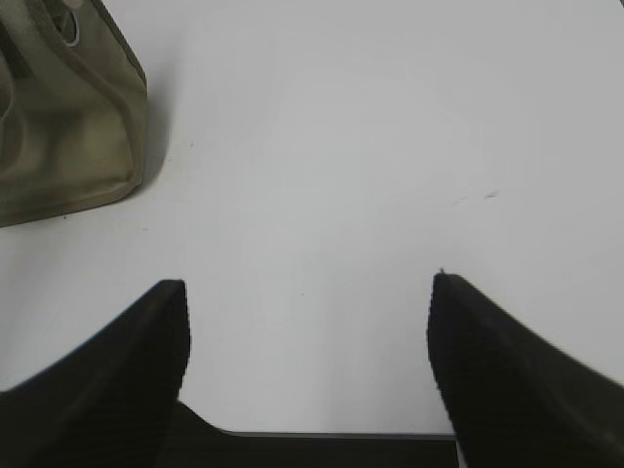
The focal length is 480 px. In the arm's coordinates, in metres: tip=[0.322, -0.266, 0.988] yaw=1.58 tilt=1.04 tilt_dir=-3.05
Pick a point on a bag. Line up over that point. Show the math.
Bag: pixel (68, 128)
Where the gripper would land: (358, 459)
Error right in the image ≈ -0.228 m
Error up in the image ≈ 0.260 m
Image right, in the arm's axes = (cos(yaw), sin(yaw)) = (cos(1.58), sin(1.58)) = (-0.009, 1.000)
Image up, in the arm's axes = (-sin(yaw), cos(yaw)) = (-1.000, -0.009)
Move = error right × image right + error up × image up = -0.228 × (-0.009, 1.000) + 0.260 × (-1.000, -0.009) = (-0.258, -0.230) m
New position = tip + move = (0.322, -0.266) + (-0.258, -0.230) = (0.064, -0.496) m
Distance to move = √((-0.258)² + (-0.230)²) = 0.346 m
Lined up before moving (within 0.02 m)? 0.346 ≥ 0.02, so no
